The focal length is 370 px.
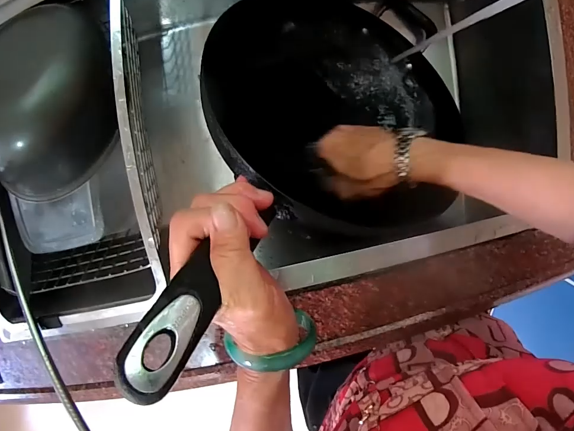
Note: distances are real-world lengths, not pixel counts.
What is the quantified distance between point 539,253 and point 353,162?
275mm

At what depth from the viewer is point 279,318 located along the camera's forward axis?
7.79 inches

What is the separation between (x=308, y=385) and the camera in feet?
1.742

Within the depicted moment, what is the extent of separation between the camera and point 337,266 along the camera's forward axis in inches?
13.51

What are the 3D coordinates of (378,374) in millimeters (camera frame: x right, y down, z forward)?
(92, 169, 352)

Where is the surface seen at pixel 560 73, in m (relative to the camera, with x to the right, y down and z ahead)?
(0.304, -0.171, 0.309)

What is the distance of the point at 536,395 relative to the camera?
15.3 cm

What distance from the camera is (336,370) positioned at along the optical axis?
52.2 centimetres

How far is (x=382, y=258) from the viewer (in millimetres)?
347

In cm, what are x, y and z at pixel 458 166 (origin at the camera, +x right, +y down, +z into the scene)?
(13.6, -4.0, 26.8)

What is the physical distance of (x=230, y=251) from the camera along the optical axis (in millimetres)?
188

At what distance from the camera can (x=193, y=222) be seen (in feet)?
0.660

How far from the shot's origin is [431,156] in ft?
0.906
